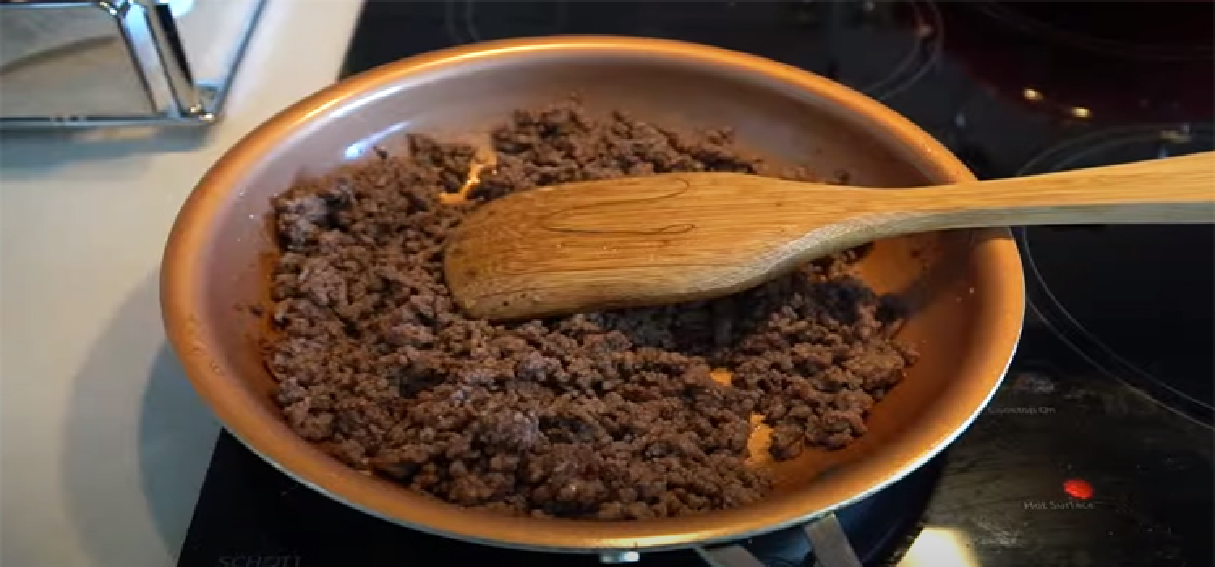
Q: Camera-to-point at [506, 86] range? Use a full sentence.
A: In camera coordinates, the point at [506, 86] has a depth of 713mm.
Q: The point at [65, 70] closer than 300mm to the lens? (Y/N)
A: N
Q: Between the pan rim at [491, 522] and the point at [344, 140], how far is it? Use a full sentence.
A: The Euclidean distance from the point at [344, 140] to the pan rim at [491, 522] measures 218mm.
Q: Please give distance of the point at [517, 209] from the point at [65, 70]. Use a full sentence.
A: The point at [517, 209] and the point at [65, 70] are 220mm apart.
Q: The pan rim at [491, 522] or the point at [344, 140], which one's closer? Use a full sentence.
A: Of the pan rim at [491, 522] and the point at [344, 140], the one nearer the lens is the pan rim at [491, 522].
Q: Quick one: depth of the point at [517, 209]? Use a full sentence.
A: Seen from the camera, the point at [517, 209] lies at a depth of 650mm.
